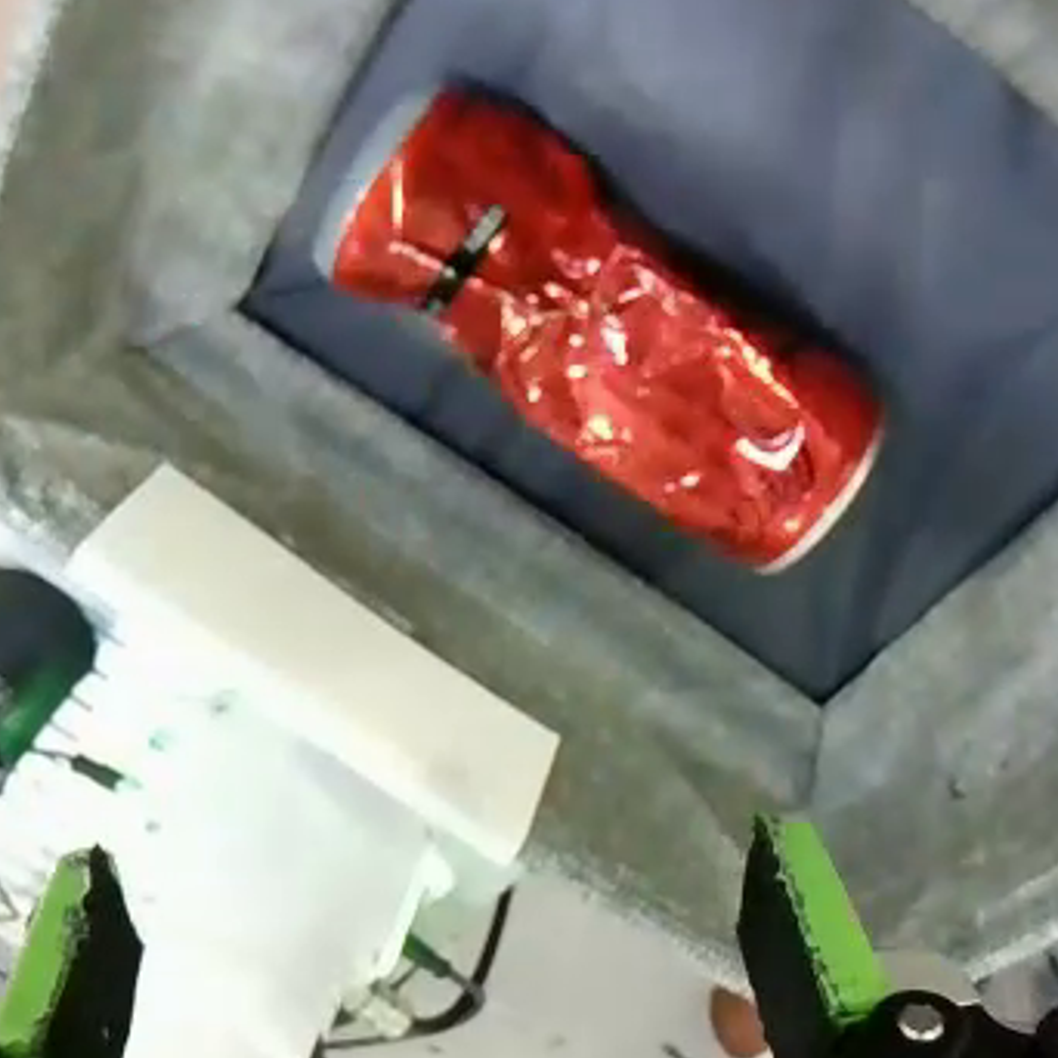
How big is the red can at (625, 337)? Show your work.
True size ≈ 12.1 cm
Endpoints: (381, 160), (850, 500)
Apparent size = √((850 - 381)² + (500 - 160)²) = 579 px
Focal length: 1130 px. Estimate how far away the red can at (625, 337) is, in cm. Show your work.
Distance = focal length · true size / apparent size = 1130 · 12.1 / 579 = 23.6 cm
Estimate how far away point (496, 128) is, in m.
0.229
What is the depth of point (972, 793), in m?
0.276
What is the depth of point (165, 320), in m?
0.291
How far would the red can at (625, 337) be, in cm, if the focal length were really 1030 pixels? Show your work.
Distance = focal length · true size / apparent size = 1030 · 12.1 / 579 = 21.5 cm
